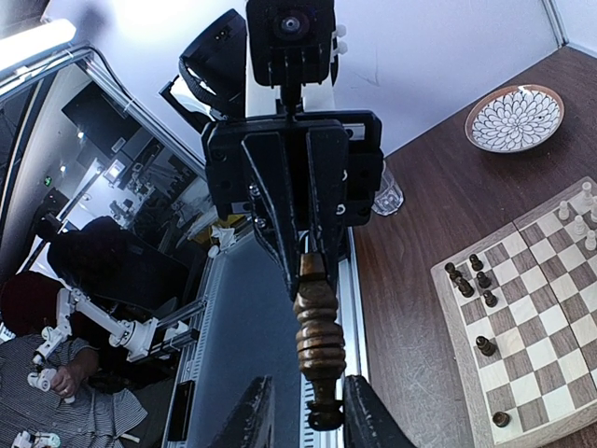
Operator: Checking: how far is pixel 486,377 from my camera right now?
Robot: roughly 29.0 centimeters
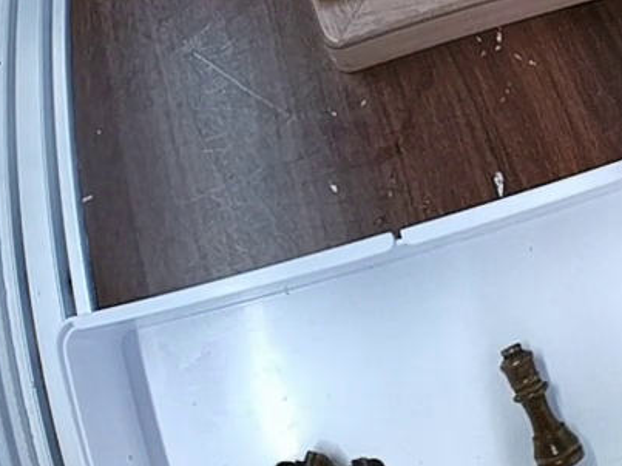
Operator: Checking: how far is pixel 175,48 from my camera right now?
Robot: roughly 23.3 centimeters
